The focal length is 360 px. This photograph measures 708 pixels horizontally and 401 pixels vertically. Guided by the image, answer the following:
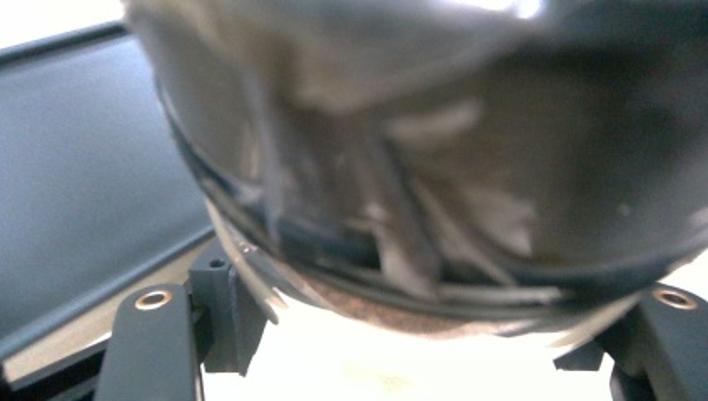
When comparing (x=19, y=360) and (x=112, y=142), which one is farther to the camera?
(x=112, y=142)

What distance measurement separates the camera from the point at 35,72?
238 mm

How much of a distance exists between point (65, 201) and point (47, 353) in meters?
0.081

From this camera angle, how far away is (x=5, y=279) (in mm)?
158

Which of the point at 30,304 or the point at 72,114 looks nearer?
the point at 30,304

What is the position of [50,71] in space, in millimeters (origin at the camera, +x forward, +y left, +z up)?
(241, 203, 87)

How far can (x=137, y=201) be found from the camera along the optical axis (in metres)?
0.188

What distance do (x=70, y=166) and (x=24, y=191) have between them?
0.077 feet

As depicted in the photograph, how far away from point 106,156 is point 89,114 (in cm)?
4.0

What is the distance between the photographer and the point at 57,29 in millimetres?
266

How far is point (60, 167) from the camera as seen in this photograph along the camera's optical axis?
0.643 feet

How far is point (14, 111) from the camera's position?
21.6 cm

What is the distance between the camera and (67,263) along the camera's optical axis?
0.166 meters

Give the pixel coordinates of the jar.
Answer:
(434, 167)

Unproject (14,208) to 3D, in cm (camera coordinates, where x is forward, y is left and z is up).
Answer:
(17.9, 16.9, -0.4)

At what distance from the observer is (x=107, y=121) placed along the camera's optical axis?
21.9 cm

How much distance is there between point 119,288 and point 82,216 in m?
0.048

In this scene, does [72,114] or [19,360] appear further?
[72,114]
